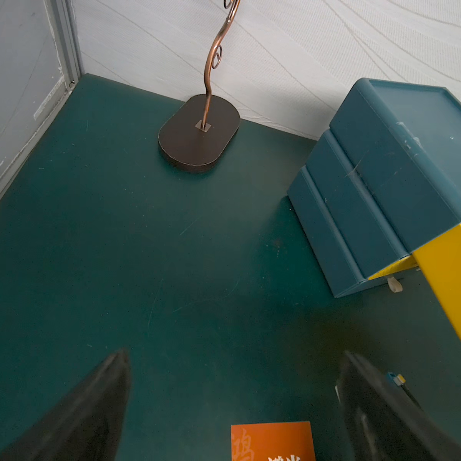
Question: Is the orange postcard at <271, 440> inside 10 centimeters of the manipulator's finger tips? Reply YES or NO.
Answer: NO

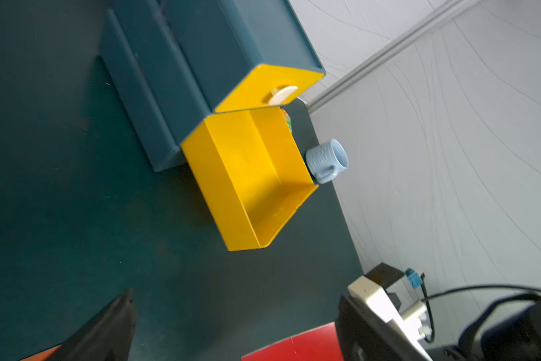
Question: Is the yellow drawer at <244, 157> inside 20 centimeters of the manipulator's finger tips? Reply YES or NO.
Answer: NO

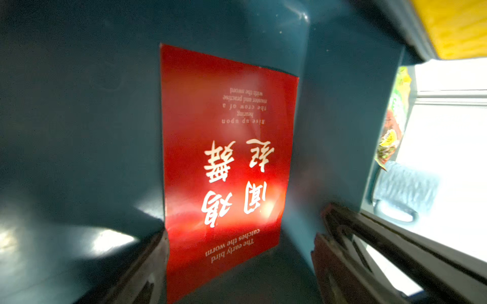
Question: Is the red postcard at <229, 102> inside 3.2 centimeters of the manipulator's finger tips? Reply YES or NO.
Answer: NO

